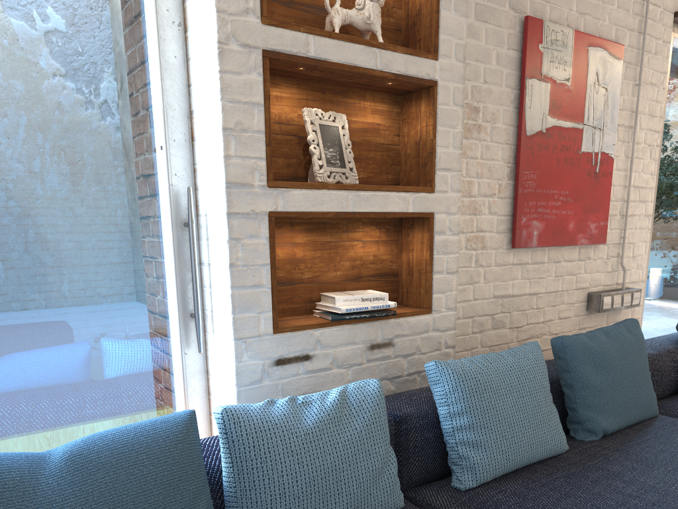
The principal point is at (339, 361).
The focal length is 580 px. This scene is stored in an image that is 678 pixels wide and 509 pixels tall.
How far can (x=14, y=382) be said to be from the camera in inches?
65.2

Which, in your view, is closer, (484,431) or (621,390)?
(484,431)

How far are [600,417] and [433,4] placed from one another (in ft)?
5.16

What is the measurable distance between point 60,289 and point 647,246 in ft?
10.2

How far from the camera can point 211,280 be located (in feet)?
5.89

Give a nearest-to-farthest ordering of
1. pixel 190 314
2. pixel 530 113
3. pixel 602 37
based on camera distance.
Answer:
pixel 190 314, pixel 530 113, pixel 602 37

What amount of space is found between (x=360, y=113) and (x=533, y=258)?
1.17 metres

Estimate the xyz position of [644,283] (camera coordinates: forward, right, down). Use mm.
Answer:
(3460, 1832, -468)

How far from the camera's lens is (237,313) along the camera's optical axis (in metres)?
1.72

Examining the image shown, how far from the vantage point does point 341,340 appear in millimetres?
1966

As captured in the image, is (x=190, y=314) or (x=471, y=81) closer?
(x=190, y=314)

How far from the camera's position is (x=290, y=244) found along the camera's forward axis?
1980 mm

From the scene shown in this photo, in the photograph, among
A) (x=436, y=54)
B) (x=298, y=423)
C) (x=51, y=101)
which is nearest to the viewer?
(x=298, y=423)

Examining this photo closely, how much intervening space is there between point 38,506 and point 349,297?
1156 millimetres

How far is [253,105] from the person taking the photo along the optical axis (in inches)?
64.4

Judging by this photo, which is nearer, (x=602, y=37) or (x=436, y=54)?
(x=436, y=54)

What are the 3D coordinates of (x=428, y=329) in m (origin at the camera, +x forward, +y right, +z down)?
(2.19, 0.34, -0.12)

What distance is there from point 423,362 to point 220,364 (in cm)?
80

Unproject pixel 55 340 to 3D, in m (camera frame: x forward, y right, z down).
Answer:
(1.70, -0.83, -0.06)

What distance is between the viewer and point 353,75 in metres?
1.85

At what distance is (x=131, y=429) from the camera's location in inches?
51.1

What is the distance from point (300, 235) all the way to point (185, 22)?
71 centimetres

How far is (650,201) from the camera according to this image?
3.27 metres
